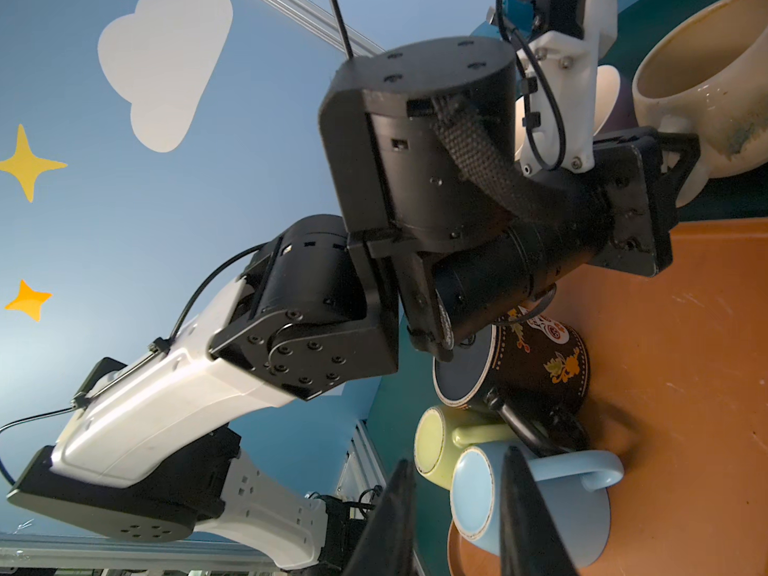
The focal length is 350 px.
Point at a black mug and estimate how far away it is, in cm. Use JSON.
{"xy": [515, 374], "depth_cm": 29.6}
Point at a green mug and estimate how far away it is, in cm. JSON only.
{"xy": [452, 429], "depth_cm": 32.7}
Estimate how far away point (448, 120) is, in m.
0.11
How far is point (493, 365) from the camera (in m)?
0.29
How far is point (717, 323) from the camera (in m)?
0.25
